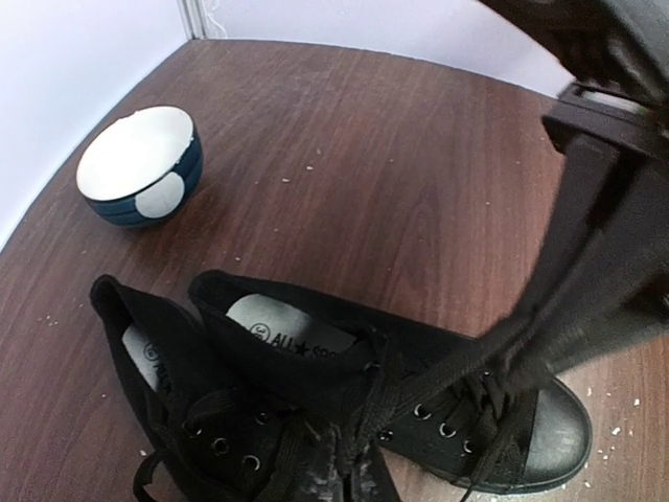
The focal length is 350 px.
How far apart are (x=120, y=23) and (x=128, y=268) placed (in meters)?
0.391

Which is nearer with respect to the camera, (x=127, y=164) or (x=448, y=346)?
(x=448, y=346)

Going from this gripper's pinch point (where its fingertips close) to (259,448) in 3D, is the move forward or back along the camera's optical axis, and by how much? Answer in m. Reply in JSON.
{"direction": "forward", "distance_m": 0.061}

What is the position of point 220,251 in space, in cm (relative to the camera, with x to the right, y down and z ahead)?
(-9.7, -0.8, 26.5)

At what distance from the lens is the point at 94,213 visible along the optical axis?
28.6 cm

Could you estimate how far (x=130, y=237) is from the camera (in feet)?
0.893

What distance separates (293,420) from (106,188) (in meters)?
0.212

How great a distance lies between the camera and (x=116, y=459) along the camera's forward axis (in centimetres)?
18.2

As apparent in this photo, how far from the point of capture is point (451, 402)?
16.1 cm

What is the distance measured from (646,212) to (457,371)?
0.215 ft

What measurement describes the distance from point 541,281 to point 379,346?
8.8 centimetres

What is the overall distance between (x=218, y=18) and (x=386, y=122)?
426mm

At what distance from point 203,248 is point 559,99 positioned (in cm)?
25.6

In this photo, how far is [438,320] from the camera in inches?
9.35

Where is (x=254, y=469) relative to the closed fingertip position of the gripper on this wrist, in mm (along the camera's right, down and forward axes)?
(-44, 46, 52)

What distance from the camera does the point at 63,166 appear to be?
32.6cm

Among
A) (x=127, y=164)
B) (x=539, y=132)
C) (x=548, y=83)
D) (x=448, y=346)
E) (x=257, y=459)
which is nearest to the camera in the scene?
(x=257, y=459)

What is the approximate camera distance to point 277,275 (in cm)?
25.5

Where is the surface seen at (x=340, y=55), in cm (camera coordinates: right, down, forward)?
(-0.5, -27.8, 42.0)

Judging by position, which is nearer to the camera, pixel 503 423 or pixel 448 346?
pixel 503 423

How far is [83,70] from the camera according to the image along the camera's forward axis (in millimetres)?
333

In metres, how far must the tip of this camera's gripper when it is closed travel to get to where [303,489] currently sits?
0.032

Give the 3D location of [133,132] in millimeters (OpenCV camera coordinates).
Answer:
(-185, -113, 257)

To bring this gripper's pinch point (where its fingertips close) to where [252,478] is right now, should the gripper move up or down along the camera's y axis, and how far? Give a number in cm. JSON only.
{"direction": "down", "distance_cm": 5.0}

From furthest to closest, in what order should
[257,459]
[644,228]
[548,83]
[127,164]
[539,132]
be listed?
[548,83]
[539,132]
[127,164]
[257,459]
[644,228]

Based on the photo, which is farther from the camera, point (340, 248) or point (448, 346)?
point (340, 248)

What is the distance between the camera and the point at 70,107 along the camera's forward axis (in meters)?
0.337
